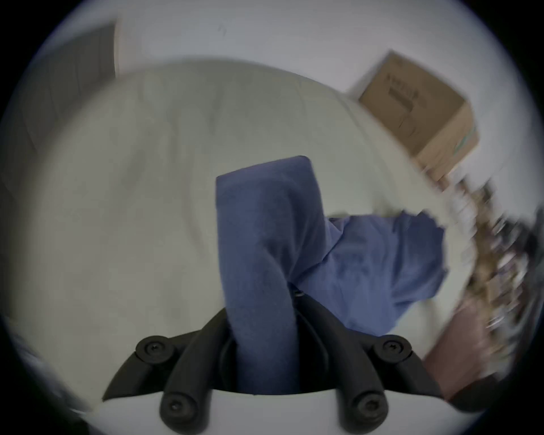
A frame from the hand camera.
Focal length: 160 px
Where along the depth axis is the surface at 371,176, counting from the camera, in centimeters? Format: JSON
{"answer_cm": 29.2}
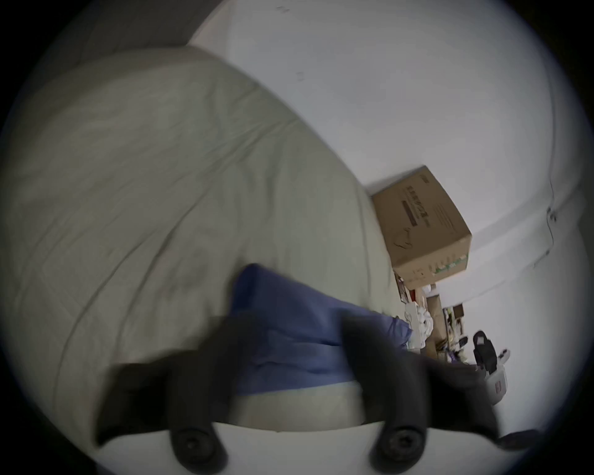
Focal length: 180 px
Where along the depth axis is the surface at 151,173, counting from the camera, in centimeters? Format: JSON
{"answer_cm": 16.1}
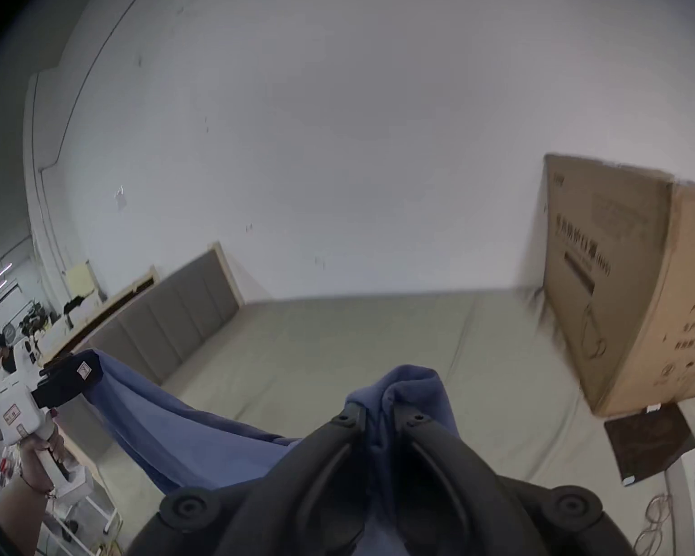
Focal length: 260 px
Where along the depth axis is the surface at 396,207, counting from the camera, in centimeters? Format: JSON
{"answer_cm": 91.3}
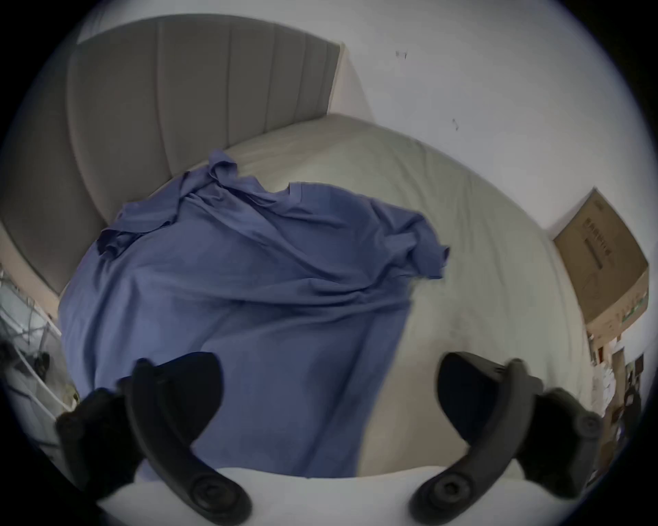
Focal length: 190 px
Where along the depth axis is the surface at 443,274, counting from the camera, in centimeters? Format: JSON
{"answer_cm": 23.0}
